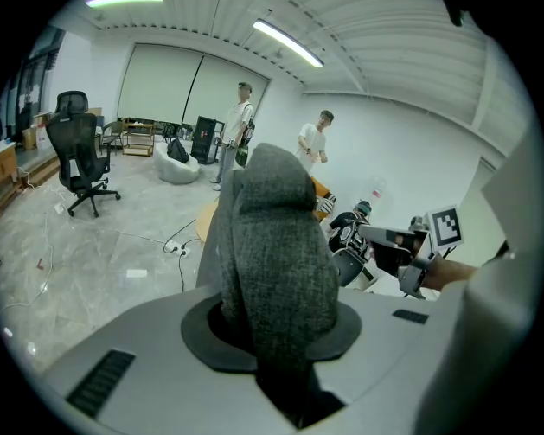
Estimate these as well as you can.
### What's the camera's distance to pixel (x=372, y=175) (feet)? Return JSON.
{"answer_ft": 5.6}

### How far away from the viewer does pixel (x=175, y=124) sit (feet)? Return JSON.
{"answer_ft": 7.1}

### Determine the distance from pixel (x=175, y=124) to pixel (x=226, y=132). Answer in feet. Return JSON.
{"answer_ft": 6.0}

